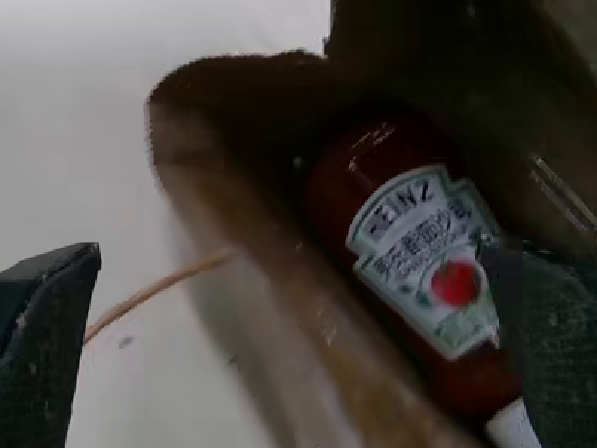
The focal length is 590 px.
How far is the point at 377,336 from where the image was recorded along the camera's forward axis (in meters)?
0.187

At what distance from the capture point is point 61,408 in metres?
0.080

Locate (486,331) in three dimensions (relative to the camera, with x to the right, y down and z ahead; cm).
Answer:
(5.7, 3.3, 18.9)

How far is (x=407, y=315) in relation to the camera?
7.76 inches

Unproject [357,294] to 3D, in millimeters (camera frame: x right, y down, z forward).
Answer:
(19, 23, 198)

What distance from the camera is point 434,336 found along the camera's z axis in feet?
0.636

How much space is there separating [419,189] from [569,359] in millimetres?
119

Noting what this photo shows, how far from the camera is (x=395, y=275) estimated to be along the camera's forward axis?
0.197 metres

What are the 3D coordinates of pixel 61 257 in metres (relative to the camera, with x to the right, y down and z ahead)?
(-0.036, 0.005, 0.087)

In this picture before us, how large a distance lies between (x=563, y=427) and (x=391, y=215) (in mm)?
118

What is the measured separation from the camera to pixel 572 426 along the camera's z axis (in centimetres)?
8.0

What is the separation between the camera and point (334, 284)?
191 millimetres

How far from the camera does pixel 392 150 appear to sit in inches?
7.81

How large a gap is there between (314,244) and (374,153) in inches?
1.43

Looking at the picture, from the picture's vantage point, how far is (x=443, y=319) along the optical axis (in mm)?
193
